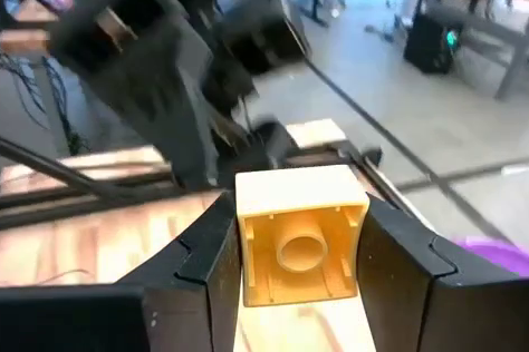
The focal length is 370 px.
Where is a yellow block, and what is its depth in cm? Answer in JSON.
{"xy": [303, 205], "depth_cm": 8.6}
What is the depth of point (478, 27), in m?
2.996
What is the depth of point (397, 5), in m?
4.939
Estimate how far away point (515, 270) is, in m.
0.465
